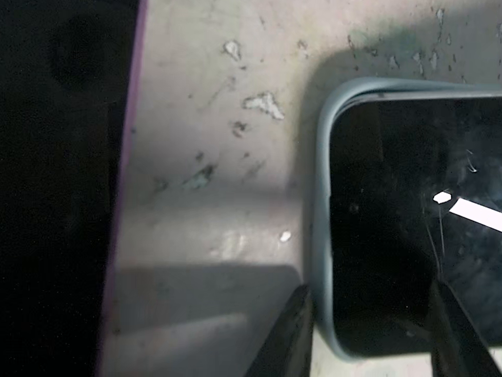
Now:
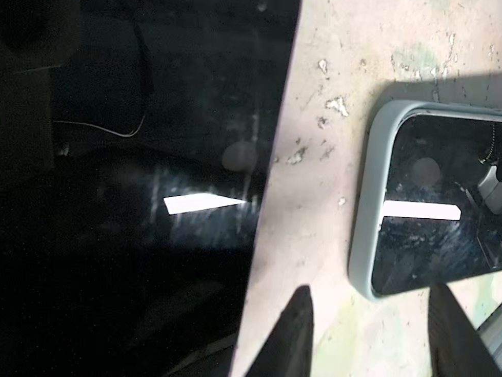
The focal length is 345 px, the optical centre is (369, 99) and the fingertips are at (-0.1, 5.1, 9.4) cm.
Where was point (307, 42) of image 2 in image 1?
[200, 17]
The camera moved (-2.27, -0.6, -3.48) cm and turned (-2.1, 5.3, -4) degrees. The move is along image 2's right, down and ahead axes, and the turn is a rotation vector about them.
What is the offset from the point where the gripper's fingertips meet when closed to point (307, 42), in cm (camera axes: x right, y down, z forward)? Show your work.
Same point in image 1: (200, 17)
Lens distortion: small
Without the rotation = (200, 17) rotated by (2.1, -5.3, 4) degrees = (164, -15)
Parallax in x = 164 − 307 = -143 px
Pixels from centre = 164 − 369 = -205 px
Depth = (focal length × move right − pixels from centre × move ahead) / parallax = (345 × (-2.27) − (-205) × (-3.48)) / (-143) = (-783.15 − 713.4) / (-143) = -1496.55 / (-143) = 10.5 cm
Right of the camera = (x − centre x) × depth / focal length = (307 − 369) × 10.5 / 345 = -1.9 cm
Down from the camera = (y − centre y) × depth / focal length = (42 − 99) × 10.5 / 345 = -1.7 cm
From the fingertips = (right, down, depth) − fingertips = (-1.9, -1.7, 10.5) − (-0.1, 5.1, 9.4) = (-1.8, -6.8, 1.1) cm
Would closing now pinch that exact spot? no
